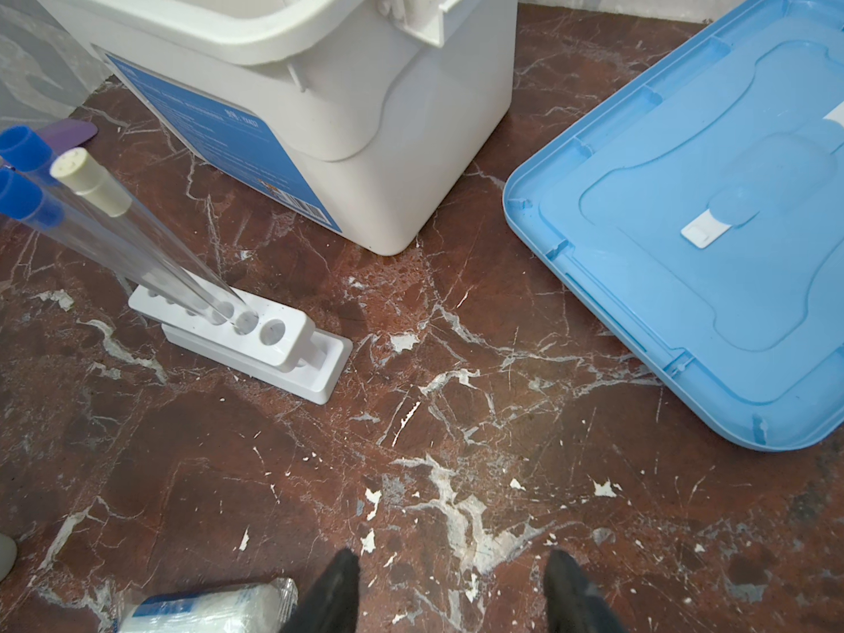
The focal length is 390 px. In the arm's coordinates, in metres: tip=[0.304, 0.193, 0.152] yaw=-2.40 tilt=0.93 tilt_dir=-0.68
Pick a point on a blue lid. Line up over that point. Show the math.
Blue lid: pixel (768, 211)
Spot straight below the gripper: (490, 555)
Error right in the image ≈ 0.200 m
Error up in the image ≈ 0.195 m
Image right, in the arm's axes = (cos(yaw), sin(yaw)) = (cos(-2.40), sin(-2.40)) = (-0.737, -0.675)
Image up, in the arm's axes = (-sin(yaw), cos(yaw)) = (0.675, -0.737)
Move = error right × image right + error up × image up = 0.200 × (-0.737, -0.675) + 0.195 × (0.675, -0.737) = (-0.016, -0.279) m
Goal = tip + move = (0.304, 0.193) + (-0.016, -0.279) = (0.288, -0.086) m
Length of the move = √((-0.016)² + (-0.279)²) = 0.279 m
Lined up before moving (within 0.02 m)? 0.279 ≥ 0.02, so no
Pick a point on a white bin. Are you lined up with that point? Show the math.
White bin: pixel (344, 103)
Spot straight below the gripper: (490, 555)
Error right in the image ≈ -0.048 m
Error up in the image ≈ 0.182 m
Image right, in the arm's axes = (cos(yaw), sin(yaw)) = (cos(-2.40), sin(-2.40)) = (-0.737, -0.675)
Image up, in the arm's axes = (-sin(yaw), cos(yaw)) = (0.675, -0.737)
Move = error right × image right + error up × image up = -0.048 × (-0.737, -0.675) + 0.182 × (0.675, -0.737) = (0.158, -0.102) m
Goal = tip + move = (0.304, 0.193) + (0.158, -0.102) = (0.462, 0.091) m
Length of the move = √(0.158² + (-0.102)²) = 0.188 m
Lined up (within 0.02 m)? 0.188 ≥ 0.02, so no
